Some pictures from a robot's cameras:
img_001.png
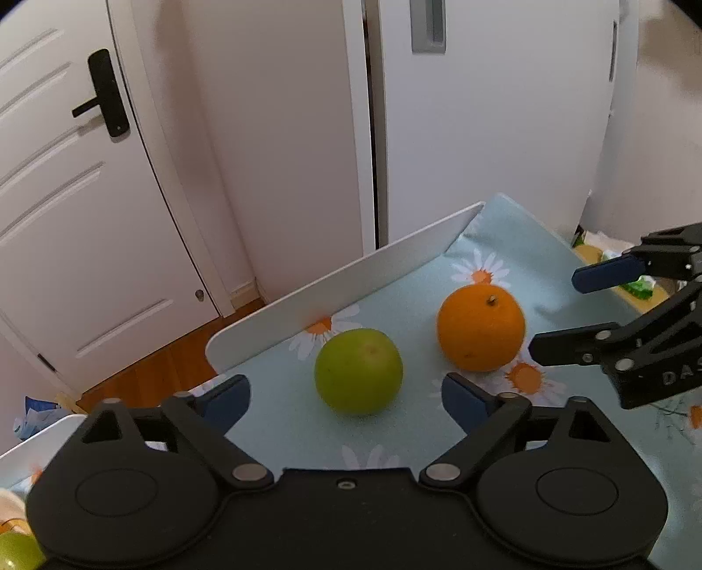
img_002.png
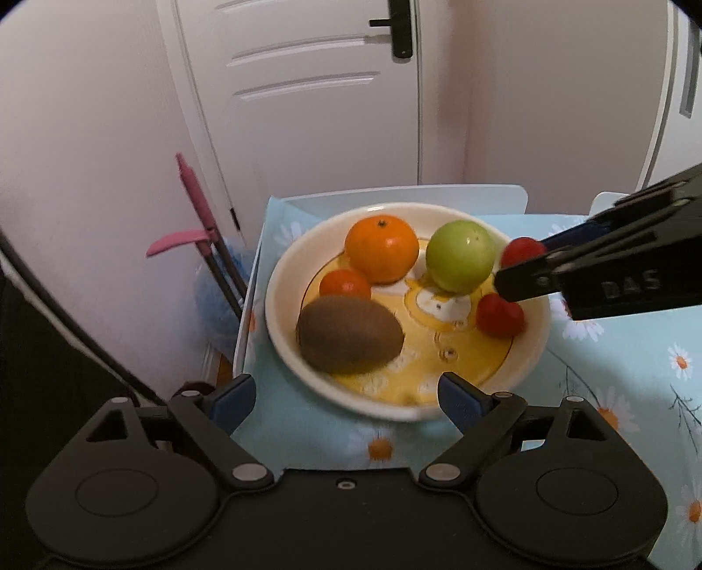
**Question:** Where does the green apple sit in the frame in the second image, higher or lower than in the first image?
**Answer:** Higher

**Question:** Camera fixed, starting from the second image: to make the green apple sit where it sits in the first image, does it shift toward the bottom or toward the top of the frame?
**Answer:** Toward the bottom

